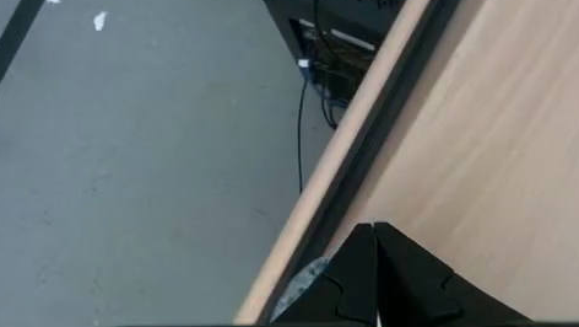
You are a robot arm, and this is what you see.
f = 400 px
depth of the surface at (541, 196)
The depth is 13.8 centimeters.

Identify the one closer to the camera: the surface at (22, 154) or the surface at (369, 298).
The surface at (369, 298), I think.

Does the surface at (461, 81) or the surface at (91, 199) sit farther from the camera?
The surface at (91, 199) is deeper.

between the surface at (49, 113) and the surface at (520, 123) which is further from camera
The farther one is the surface at (49, 113).

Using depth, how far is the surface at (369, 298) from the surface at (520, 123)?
About 11.3 centimeters.

